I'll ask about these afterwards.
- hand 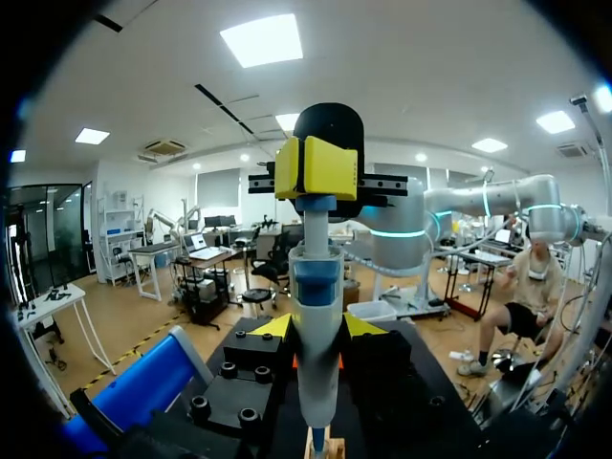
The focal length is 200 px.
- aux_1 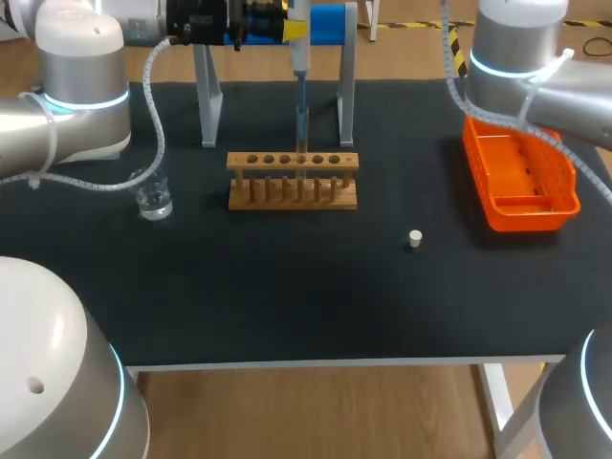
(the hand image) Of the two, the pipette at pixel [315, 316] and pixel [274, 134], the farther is pixel [274, 134].
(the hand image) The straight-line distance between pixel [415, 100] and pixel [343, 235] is 2.50 m.
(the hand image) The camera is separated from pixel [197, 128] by 2.50 m.
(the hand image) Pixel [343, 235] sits 3.57 m from the camera.
